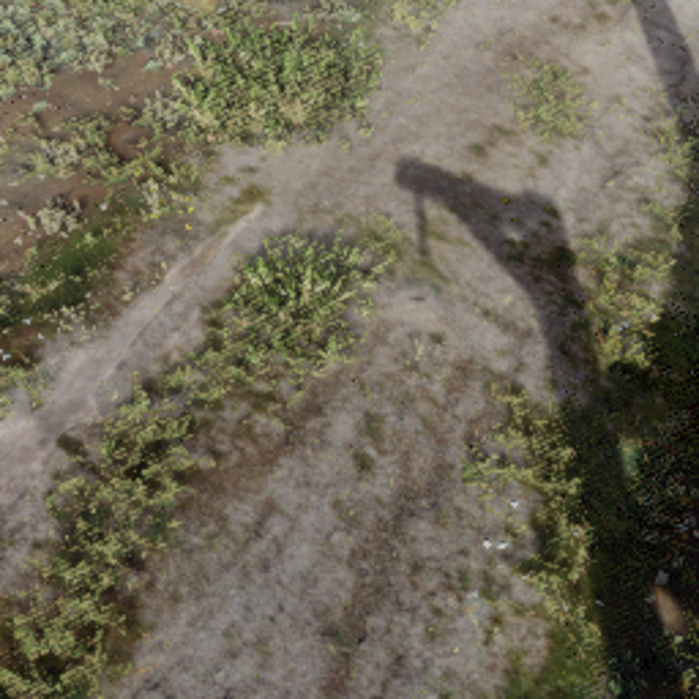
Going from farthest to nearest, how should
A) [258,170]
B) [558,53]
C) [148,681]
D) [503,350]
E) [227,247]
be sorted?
1. [558,53]
2. [258,170]
3. [227,247]
4. [503,350]
5. [148,681]

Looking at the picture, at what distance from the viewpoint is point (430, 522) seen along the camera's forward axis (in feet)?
19.8

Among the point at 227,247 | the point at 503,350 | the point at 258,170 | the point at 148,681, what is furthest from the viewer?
the point at 258,170

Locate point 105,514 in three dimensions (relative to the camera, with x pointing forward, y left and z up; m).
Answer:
(6.09, 1.51, -0.95)

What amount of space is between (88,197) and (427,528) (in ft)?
13.9

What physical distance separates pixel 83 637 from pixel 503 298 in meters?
3.68

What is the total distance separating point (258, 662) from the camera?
5582 mm

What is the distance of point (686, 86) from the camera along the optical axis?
869 cm

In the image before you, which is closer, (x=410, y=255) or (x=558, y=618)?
(x=558, y=618)

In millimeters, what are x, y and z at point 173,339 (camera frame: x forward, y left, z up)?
(6861, 1288, 146)

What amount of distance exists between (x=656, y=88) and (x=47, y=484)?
6759 mm

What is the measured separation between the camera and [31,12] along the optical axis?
953 cm

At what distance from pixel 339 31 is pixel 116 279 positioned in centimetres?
404

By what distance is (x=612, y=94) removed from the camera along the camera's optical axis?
8.65 meters

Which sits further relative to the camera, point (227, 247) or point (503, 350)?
point (227, 247)

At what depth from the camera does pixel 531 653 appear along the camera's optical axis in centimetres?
566

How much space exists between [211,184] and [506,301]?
9.42 ft

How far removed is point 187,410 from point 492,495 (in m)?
2.19

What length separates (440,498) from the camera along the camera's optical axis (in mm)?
6141

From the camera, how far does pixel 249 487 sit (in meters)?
6.22

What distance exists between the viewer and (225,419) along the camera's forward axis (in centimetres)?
650

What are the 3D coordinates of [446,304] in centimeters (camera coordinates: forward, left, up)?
(709, -80, 41)

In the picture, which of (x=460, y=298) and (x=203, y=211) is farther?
(x=203, y=211)
